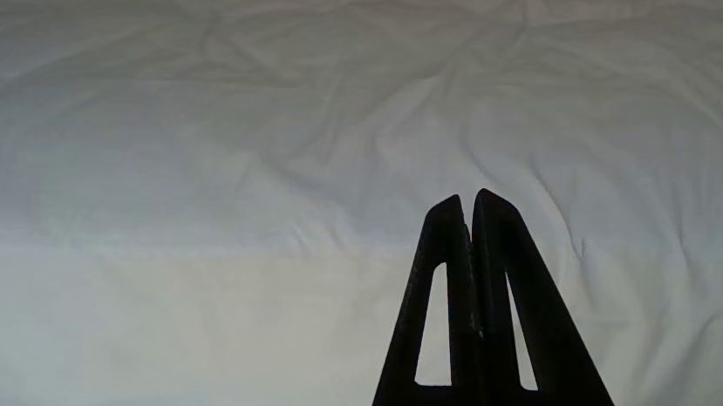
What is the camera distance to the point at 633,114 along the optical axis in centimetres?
41.5

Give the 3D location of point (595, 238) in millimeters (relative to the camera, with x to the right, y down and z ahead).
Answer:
(157, 24, 367)

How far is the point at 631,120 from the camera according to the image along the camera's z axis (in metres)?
0.410

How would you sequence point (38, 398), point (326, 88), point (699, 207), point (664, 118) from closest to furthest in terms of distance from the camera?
point (699, 207)
point (664, 118)
point (326, 88)
point (38, 398)

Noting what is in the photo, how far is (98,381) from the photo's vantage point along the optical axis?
1.634ft

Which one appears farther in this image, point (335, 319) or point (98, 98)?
point (98, 98)

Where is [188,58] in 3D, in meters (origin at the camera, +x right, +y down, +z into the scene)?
(-0.153, -0.129, 0.540)

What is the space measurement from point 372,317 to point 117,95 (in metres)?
0.287

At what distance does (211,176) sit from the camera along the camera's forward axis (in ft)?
1.401

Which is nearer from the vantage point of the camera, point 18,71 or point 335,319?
point 335,319

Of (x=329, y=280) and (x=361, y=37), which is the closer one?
(x=329, y=280)

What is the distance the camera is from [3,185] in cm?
45.3

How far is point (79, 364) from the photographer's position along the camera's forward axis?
1.611 feet

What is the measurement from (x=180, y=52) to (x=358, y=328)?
0.312 meters

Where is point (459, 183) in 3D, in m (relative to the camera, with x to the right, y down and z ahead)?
(0.069, -0.013, 0.390)

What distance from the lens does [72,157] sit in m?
0.457

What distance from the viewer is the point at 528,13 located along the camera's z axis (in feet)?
1.856

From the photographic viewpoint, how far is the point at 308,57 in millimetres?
525

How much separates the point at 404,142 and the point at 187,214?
0.162m

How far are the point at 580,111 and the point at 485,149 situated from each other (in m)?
0.086

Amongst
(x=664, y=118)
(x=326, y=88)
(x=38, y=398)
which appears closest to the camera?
(x=664, y=118)

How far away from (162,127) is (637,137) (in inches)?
14.14

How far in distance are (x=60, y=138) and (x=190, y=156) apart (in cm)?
11.3
